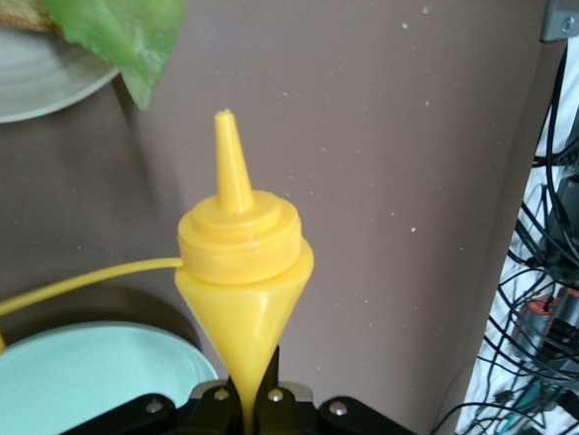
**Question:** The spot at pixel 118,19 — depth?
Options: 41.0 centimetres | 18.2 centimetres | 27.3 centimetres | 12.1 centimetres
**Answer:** 18.2 centimetres

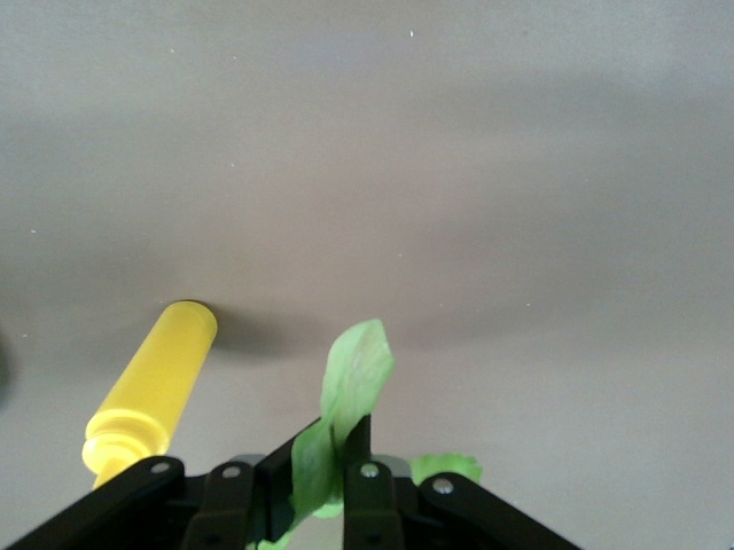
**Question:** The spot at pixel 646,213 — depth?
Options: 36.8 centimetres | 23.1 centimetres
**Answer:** 36.8 centimetres

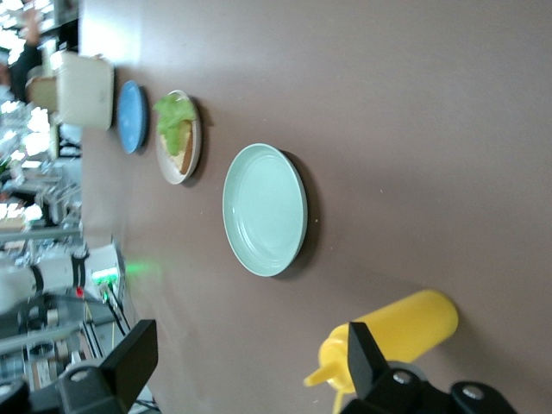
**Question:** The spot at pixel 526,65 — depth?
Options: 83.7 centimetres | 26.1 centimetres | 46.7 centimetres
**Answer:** 26.1 centimetres

